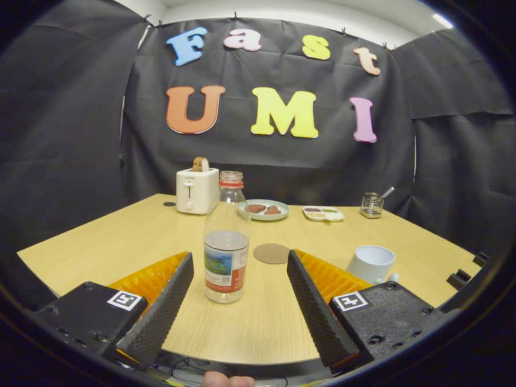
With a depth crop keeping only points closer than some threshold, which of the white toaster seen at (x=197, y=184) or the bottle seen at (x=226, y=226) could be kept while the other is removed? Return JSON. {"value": "the bottle"}
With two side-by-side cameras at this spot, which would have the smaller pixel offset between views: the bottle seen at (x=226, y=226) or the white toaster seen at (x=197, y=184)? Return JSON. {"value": "the white toaster"}
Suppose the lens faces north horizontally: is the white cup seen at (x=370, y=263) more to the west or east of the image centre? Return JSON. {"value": "east"}
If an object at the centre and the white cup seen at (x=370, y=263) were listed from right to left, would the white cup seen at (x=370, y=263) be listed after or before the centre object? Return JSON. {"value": "before"}
